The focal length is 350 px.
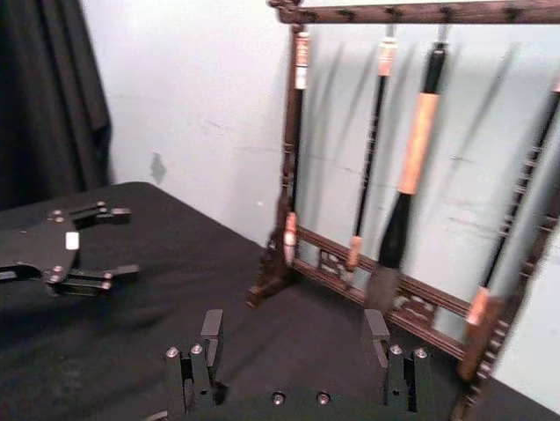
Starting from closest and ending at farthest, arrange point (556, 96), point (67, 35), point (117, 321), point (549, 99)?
point (556, 96), point (549, 99), point (117, 321), point (67, 35)

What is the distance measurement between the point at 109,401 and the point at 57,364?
3.20 inches

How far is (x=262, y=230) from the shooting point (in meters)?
0.576

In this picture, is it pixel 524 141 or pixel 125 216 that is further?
pixel 125 216

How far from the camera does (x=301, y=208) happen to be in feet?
1.619

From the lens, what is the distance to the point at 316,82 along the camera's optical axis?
0.413 metres

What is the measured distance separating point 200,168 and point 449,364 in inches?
19.86

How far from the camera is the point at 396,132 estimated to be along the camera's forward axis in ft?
1.191

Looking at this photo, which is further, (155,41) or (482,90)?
(155,41)

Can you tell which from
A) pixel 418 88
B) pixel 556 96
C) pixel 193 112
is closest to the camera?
pixel 556 96

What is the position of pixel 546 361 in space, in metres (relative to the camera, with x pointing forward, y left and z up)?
(0.323, -0.249, -0.141)

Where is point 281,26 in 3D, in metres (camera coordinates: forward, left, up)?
(0.433, -0.002, 0.231)

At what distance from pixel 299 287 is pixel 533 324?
0.265 meters

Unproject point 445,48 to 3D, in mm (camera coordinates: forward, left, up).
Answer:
(249, -120, 117)

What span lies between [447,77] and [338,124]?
0.425 feet

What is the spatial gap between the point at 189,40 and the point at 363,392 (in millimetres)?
564

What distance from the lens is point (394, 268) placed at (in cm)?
31.7

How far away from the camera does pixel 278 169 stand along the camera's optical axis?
1.682 ft

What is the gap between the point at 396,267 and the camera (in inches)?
12.46

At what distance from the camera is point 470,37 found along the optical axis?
29.0 centimetres

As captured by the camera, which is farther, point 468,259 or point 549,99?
point 468,259

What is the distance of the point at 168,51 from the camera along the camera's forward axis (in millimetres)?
619

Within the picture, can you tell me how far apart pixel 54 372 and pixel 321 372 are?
27.3 cm
